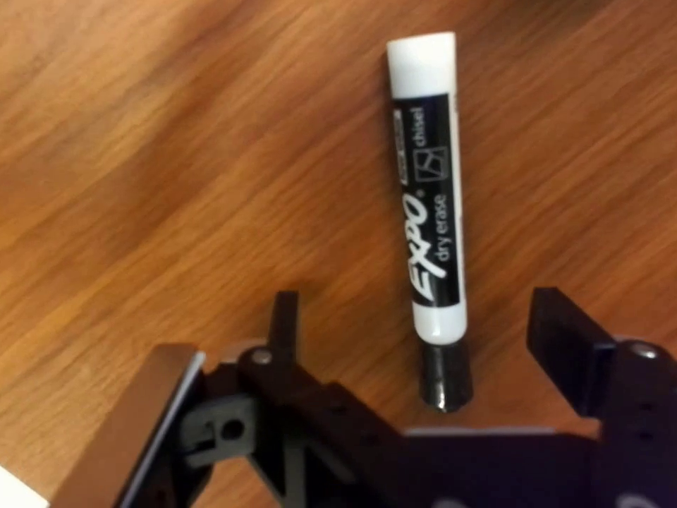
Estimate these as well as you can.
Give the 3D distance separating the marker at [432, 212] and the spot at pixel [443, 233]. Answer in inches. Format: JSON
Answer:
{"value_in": 0.3}
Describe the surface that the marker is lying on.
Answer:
A brown wood-grain surface
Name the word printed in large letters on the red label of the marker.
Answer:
The label is black; it says EXPO.
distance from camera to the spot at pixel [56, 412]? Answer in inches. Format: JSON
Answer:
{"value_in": 6.8}
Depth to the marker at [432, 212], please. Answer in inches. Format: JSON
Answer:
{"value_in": 5.6}
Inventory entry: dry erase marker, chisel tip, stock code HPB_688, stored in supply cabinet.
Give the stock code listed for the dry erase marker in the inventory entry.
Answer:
HPB_688
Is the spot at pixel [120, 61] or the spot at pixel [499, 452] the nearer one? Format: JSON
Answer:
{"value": "spot at pixel [499, 452]"}
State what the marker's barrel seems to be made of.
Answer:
Plastic
